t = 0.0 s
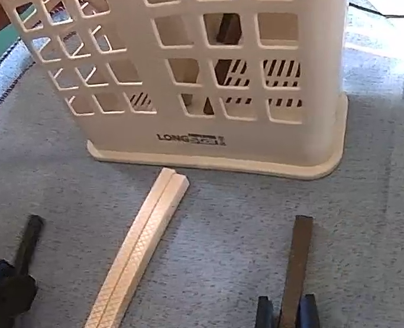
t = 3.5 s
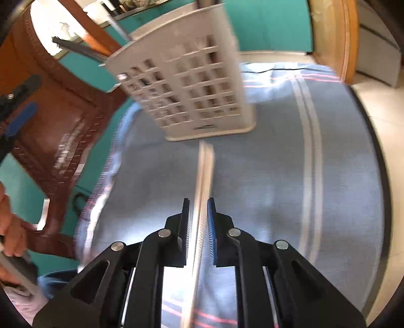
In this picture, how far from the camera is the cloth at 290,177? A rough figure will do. 14 cm
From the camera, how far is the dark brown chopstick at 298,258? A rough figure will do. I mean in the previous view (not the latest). 13 cm
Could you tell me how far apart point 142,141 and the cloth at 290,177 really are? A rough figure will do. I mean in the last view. 23 cm
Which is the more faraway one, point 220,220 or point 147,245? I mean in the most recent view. Point 220,220
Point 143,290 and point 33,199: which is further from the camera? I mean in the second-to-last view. Point 33,199
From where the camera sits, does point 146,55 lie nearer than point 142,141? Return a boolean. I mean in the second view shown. True
